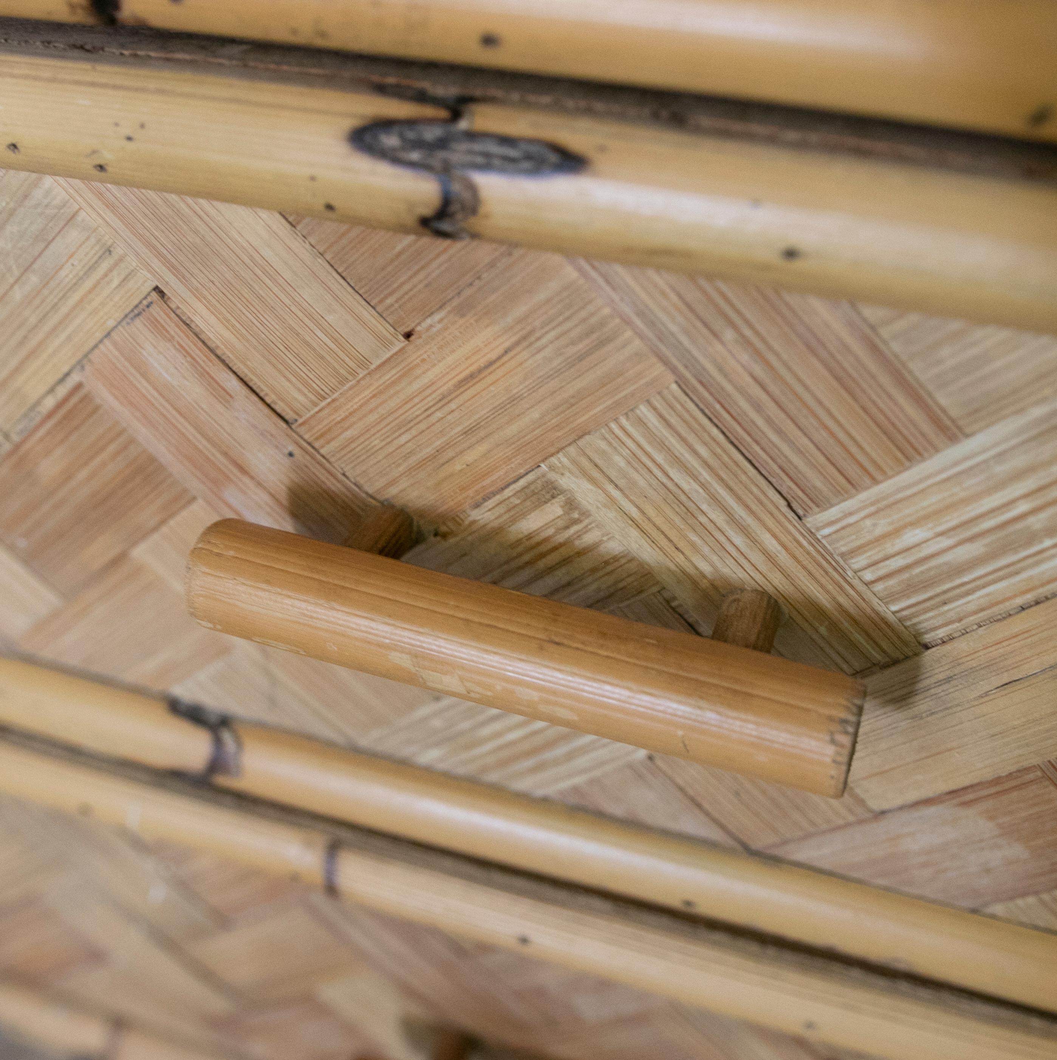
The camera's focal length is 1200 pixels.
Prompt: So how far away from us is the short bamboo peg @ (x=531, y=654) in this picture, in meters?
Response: 0.188 meters

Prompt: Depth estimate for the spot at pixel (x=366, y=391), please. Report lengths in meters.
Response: 0.206 meters

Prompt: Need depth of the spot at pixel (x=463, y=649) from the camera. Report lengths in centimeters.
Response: 19.1 centimeters

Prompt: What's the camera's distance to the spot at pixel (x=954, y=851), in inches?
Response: 9.0 inches

